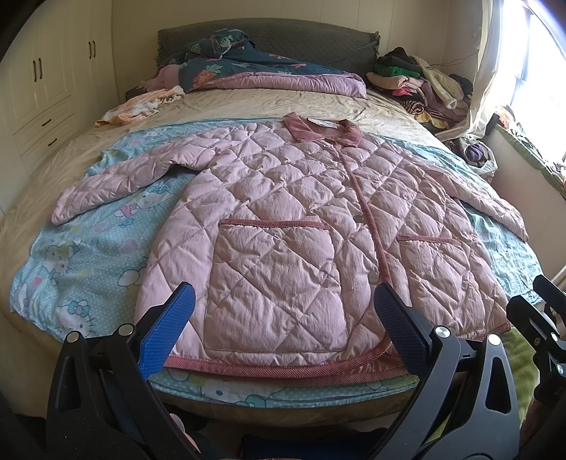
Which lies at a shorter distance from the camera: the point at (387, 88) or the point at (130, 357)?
The point at (130, 357).

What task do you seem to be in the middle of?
Probably folding laid-out clothing.

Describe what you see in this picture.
A pink quilted jacket with reddish trim lies spread out with its sleeves extended on a bed with a blue patterned cover, with more fabric items piled at the far end, white cabinets on the left, a bright window on the right and black-and-blue gripper fingers in the foreground.

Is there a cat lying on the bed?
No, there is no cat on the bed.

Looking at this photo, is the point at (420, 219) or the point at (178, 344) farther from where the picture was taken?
The point at (420, 219).

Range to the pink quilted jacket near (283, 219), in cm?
29.3cm.

